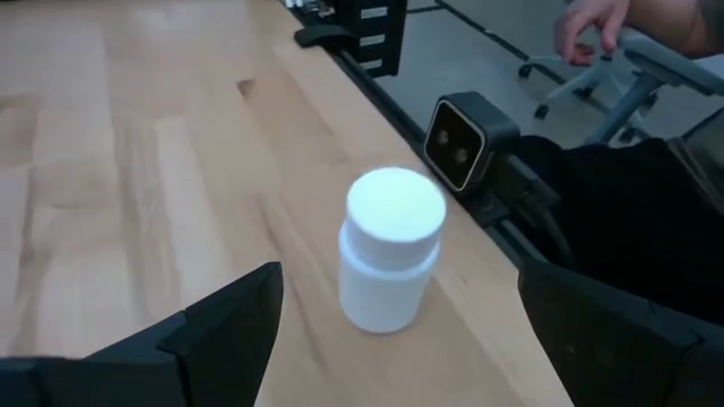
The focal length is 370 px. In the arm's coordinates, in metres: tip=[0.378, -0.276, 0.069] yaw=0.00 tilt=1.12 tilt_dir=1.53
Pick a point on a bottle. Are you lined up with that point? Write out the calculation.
Bottle: at (390, 230)
Spot straight below the gripper: (374, 366)
Error right in the image ≈ -0.001 m
Error up in the image ≈ 0.018 m
Image right, in the arm's axes = (cos(yaw), sin(yaw)) = (cos(0.00), sin(0.00)) = (1.000, 0.000)
Image up, in the arm's axes = (-sin(yaw), cos(yaw)) = (0.000, 1.000)
Move = error right * image right + error up * image up = -0.001 * (1.000, 0.000) + 0.018 * (0.000, 1.000) = (-0.001, 0.018) m
Goal = tip + move = (0.378, -0.276) + (-0.001, 0.018) = (0.377, -0.258) m
Distance to move = sqrt((-0.001)^2 + 0.018^2) = 0.018 m
Lined up (within 0.02 m)? 0.018 < 0.02, so yes
